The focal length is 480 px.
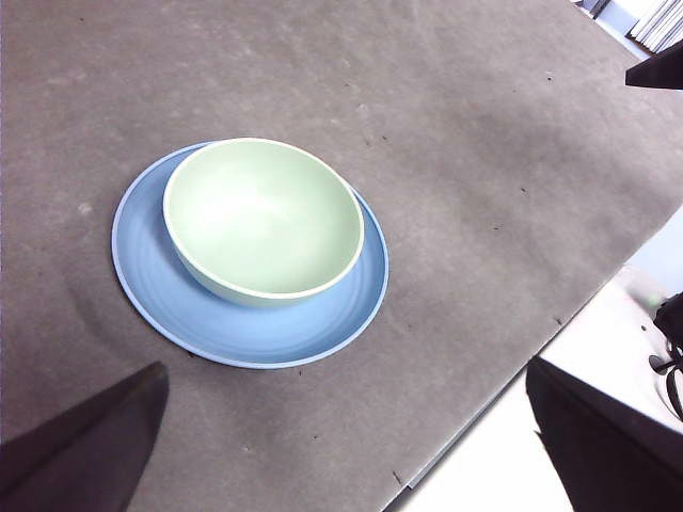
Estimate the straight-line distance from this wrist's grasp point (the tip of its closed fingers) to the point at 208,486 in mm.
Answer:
209

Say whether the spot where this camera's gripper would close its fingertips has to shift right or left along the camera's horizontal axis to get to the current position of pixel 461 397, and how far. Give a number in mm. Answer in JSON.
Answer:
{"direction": "right", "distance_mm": 84}

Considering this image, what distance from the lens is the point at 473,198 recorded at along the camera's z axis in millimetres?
502

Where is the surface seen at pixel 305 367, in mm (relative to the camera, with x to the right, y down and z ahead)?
(-31, 79, 344)

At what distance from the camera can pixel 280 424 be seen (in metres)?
0.32

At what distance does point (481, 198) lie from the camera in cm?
50.6

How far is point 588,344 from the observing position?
1.441ft

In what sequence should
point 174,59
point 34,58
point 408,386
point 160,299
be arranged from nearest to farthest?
point 160,299, point 408,386, point 34,58, point 174,59

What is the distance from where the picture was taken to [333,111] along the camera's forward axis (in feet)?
1.66

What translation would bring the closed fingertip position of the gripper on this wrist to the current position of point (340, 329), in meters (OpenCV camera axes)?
(-0.007, 0.024, 0.233)

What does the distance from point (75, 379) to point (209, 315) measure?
0.286 ft

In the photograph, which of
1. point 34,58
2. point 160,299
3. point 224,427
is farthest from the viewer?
point 34,58

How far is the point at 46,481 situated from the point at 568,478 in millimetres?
99

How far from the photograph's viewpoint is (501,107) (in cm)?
61.8

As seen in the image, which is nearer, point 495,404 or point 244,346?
point 244,346

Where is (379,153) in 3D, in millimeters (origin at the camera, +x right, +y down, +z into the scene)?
(30, -106, 493)

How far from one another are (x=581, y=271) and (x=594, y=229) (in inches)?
2.91

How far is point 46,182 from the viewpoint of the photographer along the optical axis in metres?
0.36

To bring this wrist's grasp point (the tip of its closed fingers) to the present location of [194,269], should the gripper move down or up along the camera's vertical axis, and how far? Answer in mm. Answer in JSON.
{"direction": "up", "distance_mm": 21}

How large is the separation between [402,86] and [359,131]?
0.370 feet

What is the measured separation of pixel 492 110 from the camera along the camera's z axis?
1.990ft

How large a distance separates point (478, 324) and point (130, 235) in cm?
28.2

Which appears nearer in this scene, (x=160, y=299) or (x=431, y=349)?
(x=160, y=299)

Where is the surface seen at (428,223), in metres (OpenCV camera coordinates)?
(0.075, -0.032, 0.460)

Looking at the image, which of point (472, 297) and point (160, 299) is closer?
point (160, 299)

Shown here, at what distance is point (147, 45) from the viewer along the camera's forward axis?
1.540 ft
